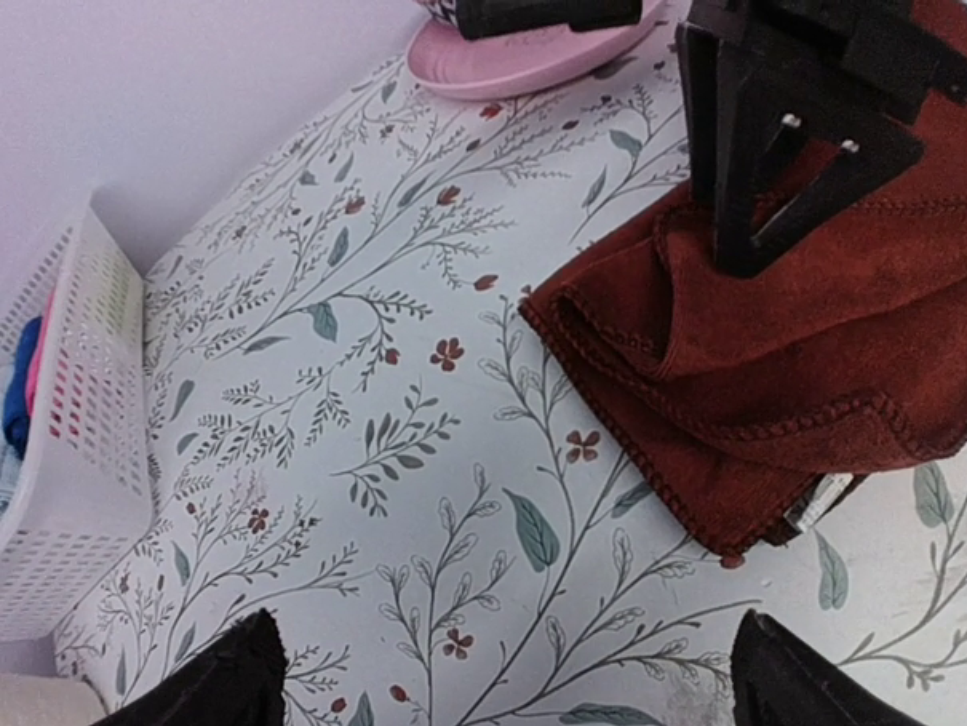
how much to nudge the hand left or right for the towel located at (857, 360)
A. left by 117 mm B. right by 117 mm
B
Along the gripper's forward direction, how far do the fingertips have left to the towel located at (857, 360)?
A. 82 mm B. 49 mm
A
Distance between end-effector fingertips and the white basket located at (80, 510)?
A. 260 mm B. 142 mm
A
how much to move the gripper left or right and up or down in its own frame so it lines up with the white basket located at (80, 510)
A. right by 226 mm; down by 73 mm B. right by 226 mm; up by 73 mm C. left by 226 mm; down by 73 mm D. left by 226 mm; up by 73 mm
C
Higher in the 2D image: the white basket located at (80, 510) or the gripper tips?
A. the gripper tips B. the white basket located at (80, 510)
B
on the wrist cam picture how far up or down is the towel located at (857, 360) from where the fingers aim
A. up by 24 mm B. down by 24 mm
A
